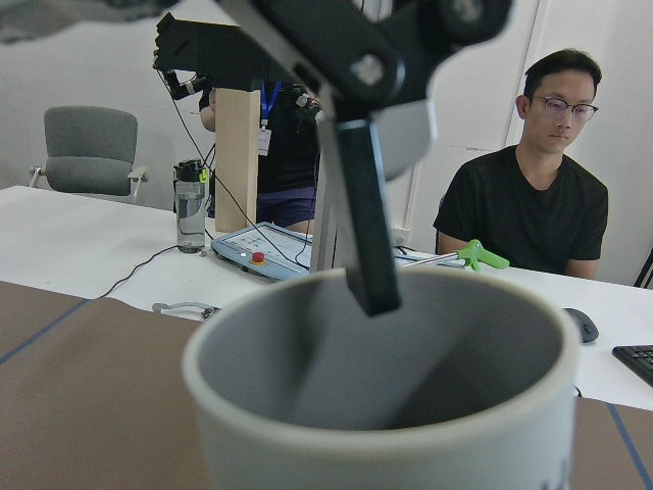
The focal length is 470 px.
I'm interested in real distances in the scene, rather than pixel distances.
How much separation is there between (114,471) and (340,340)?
43.0cm

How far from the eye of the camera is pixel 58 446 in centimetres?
49.4

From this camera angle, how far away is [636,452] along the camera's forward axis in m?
0.568

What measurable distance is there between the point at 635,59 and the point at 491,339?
2557mm

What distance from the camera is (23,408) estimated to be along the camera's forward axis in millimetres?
539

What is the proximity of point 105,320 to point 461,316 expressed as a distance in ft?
2.255

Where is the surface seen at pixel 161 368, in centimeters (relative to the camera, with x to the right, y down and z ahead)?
(-22.1, 16.5, 62.6)

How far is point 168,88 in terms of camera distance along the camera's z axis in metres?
1.283

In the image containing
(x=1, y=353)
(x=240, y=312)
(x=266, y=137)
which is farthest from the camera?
(x=266, y=137)

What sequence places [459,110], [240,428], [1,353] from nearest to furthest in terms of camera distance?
[240,428] < [1,353] < [459,110]

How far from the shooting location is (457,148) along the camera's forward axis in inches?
94.38

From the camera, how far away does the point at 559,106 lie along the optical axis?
1.208m

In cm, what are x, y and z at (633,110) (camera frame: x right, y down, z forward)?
(143.3, -62.3, 220.7)

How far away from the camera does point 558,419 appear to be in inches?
3.81

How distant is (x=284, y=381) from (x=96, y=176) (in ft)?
8.072

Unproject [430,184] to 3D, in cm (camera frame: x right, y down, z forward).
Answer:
(53.7, -31.1, 248.1)

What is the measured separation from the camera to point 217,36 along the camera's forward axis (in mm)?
1160

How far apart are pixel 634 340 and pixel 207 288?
0.928 metres

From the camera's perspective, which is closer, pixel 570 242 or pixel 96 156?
pixel 570 242

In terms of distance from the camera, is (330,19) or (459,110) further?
(459,110)

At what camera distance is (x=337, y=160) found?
0.130 metres

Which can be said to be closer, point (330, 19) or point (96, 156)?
point (330, 19)

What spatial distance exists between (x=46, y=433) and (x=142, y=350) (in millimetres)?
164
